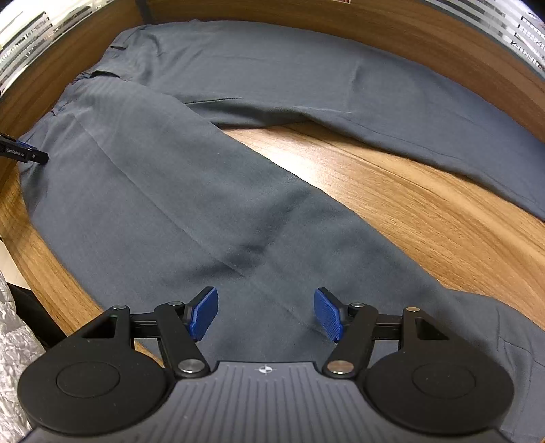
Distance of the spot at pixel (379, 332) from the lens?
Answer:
About 8.1 cm from the camera.
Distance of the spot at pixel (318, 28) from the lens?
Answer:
About 35.8 cm from the camera.
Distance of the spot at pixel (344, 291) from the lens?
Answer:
About 20.3 cm from the camera.
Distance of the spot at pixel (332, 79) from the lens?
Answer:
About 30.2 cm from the camera.
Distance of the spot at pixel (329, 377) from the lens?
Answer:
About 5.3 cm from the camera.
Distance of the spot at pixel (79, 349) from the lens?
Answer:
About 5.1 cm from the camera.
